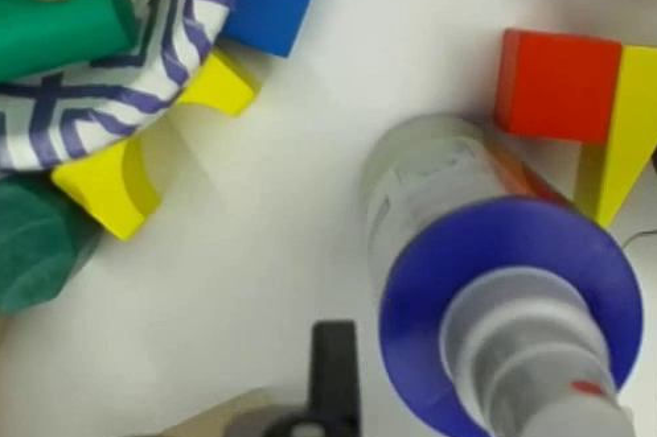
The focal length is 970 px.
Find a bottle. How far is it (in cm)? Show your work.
Location: (504, 281)
Opposite edges: (378, 322), (638, 293)
Size in the image = √((638 - 378)² + (322 - 293)²) = 262 px
True size ≈ 5.7 cm
Depth = focal length × true size / size in the image = 970 × 5.7 / 262 = 21.1 cm
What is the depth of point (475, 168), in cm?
23.8
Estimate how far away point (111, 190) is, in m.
0.28
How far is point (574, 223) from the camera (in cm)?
20.5
